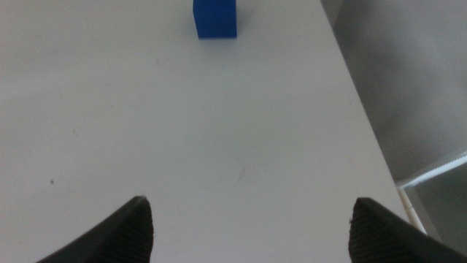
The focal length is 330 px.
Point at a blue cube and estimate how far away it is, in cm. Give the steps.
Position in the image: (214, 13)
Endpoints: (195, 19), (236, 19)
Apparent size = 236 − 195 = 41 px
Physical size ≈ 4.8 cm
Distance from the camera = focal length × physical size / apparent size = 330 × 4.8 / 41 = 38.6 cm
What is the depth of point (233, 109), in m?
0.391
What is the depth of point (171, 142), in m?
0.380
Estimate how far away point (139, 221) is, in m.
0.106
